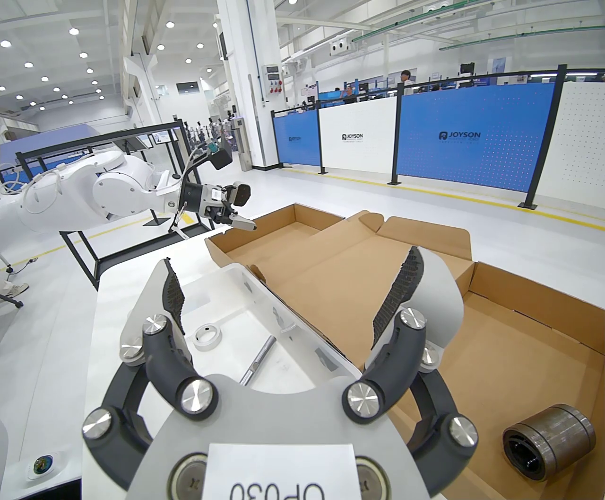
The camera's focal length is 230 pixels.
estimated depth of pixel 517,52: 8.9 feet.
which farther pixel 334,121 vs pixel 311,271: Pixel 334,121.
pixel 499,489 z-depth: 0.6 feet.
pixel 405,32 z distance from camera: 12.4 feet.
range to pixel 385,62: 13.6 feet.
